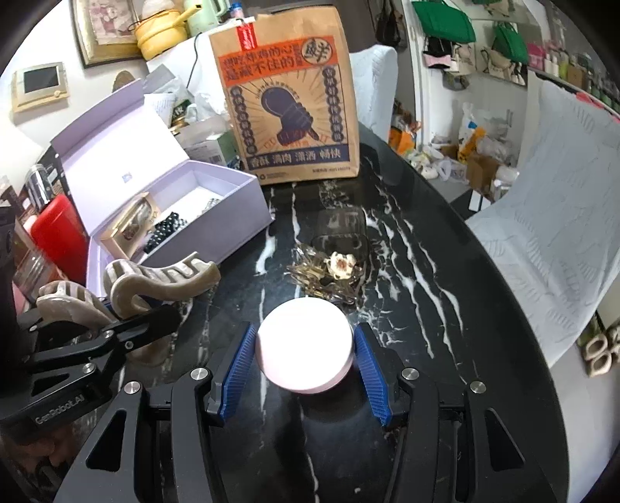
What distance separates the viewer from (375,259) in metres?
0.200

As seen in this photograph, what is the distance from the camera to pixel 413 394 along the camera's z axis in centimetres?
6.4

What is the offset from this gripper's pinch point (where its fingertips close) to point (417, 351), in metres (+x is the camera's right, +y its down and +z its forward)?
(0.074, 0.022, 0.011)

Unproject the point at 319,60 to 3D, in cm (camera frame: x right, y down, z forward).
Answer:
(1.5, -22.3, 18.9)

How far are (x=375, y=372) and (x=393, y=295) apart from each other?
0.104 meters

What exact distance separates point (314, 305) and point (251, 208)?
6.12 inches

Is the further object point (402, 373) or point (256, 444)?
point (256, 444)

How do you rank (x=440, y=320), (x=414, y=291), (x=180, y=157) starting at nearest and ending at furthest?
(x=440, y=320)
(x=414, y=291)
(x=180, y=157)

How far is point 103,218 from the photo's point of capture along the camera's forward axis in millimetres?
282

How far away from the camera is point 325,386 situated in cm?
9.7

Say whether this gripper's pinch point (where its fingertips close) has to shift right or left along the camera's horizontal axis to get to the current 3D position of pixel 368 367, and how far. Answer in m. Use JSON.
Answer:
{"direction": "right", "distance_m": 0.025}

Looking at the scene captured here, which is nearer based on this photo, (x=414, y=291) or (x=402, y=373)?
(x=402, y=373)

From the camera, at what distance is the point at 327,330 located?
0.358ft

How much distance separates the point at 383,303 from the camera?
0.171m

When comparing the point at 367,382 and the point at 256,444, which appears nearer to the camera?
the point at 367,382

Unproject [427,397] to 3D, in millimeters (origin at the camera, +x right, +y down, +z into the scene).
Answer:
(40, 44, 61)

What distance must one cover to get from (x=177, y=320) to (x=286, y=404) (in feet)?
0.284

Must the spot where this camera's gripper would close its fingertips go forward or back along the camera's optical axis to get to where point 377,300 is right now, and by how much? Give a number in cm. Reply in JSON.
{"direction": "forward", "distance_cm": 4.4}

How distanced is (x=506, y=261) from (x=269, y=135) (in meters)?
0.593

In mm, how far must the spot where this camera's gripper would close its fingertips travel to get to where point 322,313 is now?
20

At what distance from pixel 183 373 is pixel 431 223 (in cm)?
26.7

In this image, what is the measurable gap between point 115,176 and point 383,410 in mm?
466

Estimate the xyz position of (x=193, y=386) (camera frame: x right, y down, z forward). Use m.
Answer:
(-0.038, 0.042, 0.067)

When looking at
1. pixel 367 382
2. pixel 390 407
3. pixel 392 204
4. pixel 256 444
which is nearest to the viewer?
pixel 390 407

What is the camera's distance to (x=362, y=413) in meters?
0.122

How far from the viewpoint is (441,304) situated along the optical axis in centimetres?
15.8

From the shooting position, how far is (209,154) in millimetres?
388
